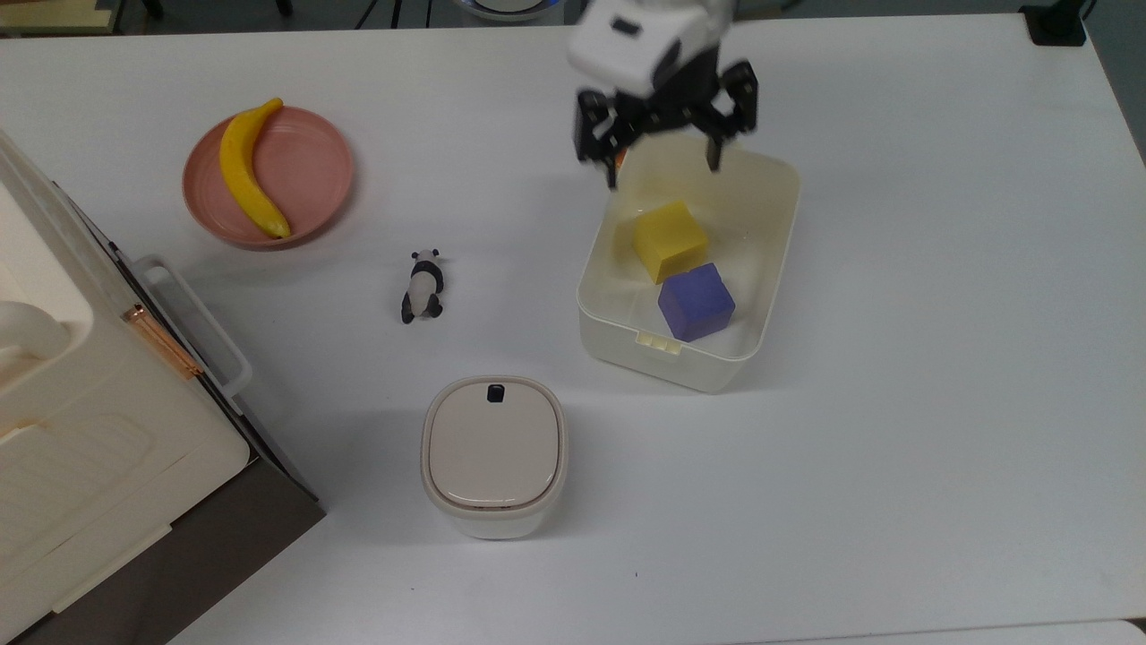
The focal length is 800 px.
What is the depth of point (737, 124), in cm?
67.0
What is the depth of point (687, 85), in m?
0.583
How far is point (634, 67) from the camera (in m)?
0.509
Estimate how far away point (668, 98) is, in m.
0.590
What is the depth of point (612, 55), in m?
0.514
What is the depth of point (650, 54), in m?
0.509
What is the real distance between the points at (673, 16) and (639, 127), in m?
0.133
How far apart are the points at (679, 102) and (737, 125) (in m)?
0.096
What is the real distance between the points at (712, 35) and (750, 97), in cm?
10.7
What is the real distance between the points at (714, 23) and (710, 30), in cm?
0.5
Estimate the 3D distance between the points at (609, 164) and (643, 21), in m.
0.173
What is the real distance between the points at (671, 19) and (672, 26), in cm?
0.5
